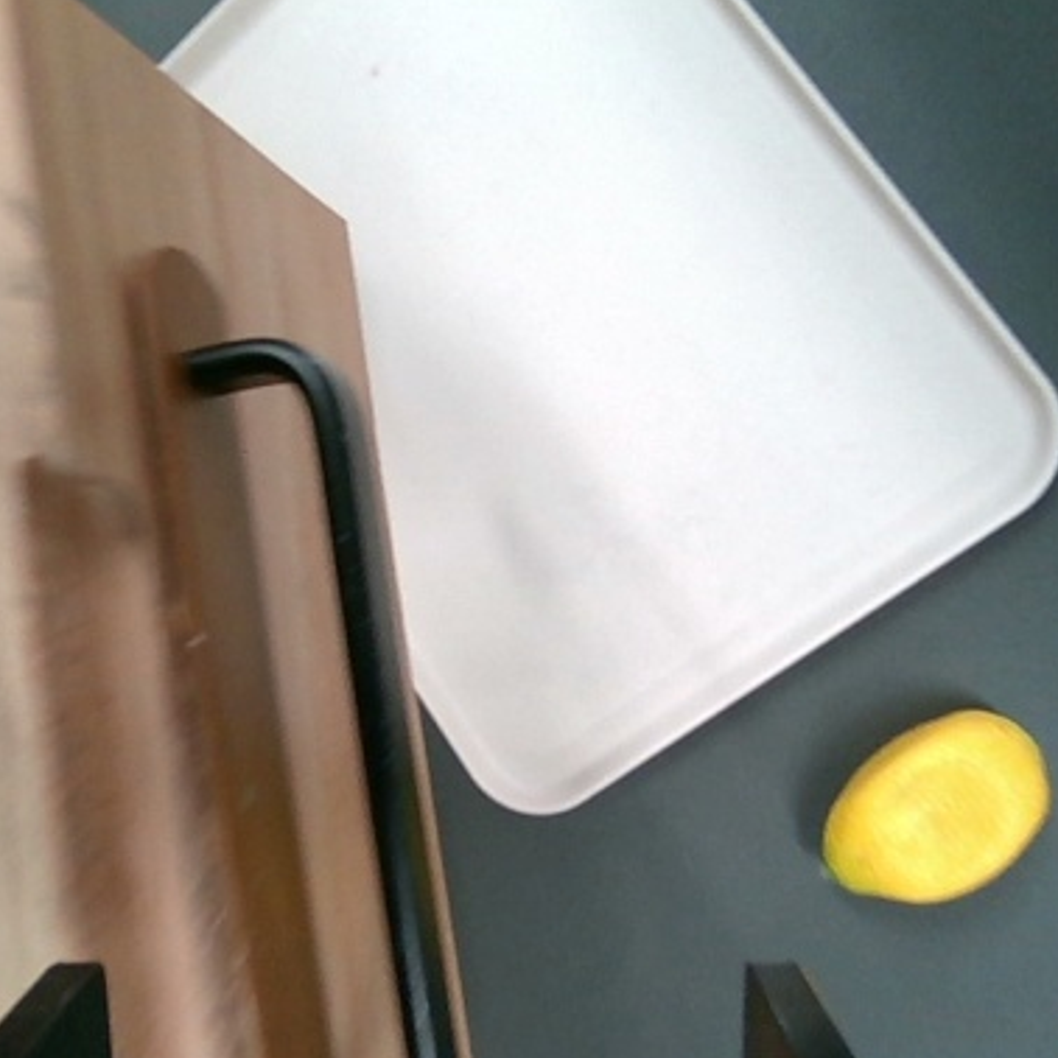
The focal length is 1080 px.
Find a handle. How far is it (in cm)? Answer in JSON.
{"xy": [376, 782], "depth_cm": 19.2}
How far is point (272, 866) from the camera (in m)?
0.209
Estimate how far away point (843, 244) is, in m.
0.417
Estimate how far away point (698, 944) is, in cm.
44.7
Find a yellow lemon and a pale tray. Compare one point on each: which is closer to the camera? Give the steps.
Yellow lemon: at (936, 804), depth ≈ 37.8 cm
Pale tray: at (695, 362), depth ≈ 43.6 cm
Compare the depths: 37.8 < 43.6
Answer: yellow lemon
